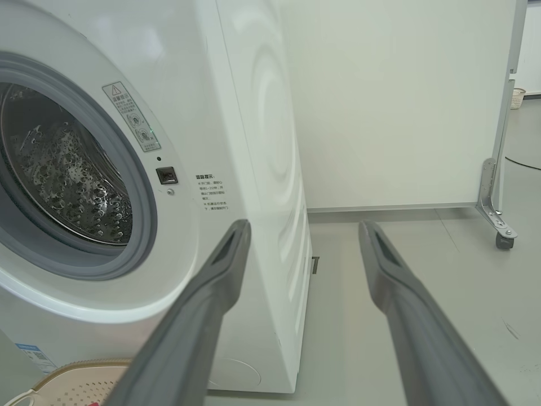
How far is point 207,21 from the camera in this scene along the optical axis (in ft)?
0.781

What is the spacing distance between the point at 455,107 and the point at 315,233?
22.08 inches

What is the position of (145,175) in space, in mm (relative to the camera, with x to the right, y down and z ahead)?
(-144, -31, 330)

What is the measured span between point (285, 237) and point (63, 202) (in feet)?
1.383

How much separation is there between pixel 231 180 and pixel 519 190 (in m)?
1.218

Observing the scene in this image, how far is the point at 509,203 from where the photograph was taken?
0.923 metres

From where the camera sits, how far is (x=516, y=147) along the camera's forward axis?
1348 mm

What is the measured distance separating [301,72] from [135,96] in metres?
0.567

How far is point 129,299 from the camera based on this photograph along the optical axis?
0.442 meters

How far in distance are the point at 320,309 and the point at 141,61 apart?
613 millimetres

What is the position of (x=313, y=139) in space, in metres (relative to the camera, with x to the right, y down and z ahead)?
(0.131, -0.192, 0.833)

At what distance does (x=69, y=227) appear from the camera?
0.503 m

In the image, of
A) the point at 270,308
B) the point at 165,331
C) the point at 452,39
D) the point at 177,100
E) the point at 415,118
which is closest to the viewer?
the point at 165,331

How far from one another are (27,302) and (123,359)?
0.179 meters

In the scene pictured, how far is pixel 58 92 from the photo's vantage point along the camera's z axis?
0.961ft

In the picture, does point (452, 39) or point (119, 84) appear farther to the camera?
point (452, 39)

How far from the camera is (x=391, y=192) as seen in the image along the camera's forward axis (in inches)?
34.31

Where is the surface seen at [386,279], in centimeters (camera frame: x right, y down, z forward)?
(3.3, 2.2, 7.5)

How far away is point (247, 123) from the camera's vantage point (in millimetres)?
316

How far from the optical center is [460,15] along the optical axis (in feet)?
1.983

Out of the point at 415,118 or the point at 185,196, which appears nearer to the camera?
the point at 185,196

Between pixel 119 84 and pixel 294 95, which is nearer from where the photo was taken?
pixel 119 84

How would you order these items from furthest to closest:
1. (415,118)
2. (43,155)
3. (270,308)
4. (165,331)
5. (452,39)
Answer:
(415,118) > (452,39) > (43,155) > (270,308) > (165,331)
